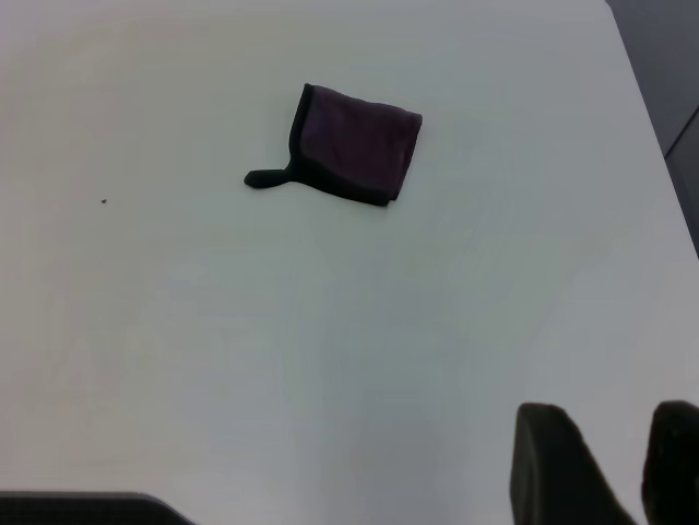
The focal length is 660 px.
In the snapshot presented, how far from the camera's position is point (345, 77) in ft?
2.223

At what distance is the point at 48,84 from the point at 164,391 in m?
0.340

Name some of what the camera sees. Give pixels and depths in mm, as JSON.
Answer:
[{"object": "purple rag", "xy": [355, 141], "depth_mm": 608}]

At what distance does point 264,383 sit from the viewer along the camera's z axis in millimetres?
507

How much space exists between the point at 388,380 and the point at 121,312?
0.217 meters

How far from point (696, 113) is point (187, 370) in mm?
733

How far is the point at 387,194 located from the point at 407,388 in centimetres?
17.8

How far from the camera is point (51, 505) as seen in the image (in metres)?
0.455

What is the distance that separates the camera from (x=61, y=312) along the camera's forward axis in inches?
20.74

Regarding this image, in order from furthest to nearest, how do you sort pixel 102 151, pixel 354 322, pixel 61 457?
pixel 102 151 → pixel 354 322 → pixel 61 457

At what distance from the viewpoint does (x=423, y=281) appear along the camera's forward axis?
56.2 centimetres

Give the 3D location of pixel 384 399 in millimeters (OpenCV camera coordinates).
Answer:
(32, 100, 507)

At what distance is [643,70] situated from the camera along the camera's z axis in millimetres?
904

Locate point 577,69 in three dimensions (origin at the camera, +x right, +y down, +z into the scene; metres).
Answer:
(0.246, -0.209, 0.705)

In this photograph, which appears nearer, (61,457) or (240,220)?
(61,457)

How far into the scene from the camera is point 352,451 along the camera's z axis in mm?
485

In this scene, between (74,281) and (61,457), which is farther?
(74,281)

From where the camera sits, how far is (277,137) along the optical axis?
63.2 centimetres
